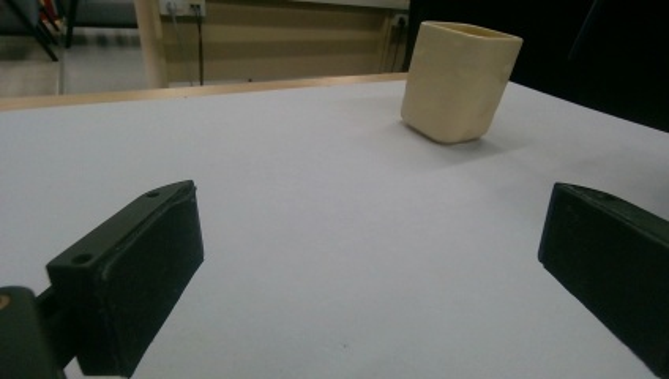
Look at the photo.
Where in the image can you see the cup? (459, 78)
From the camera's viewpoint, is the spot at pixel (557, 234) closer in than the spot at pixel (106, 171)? Yes
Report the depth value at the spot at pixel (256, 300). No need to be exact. Around 7 in
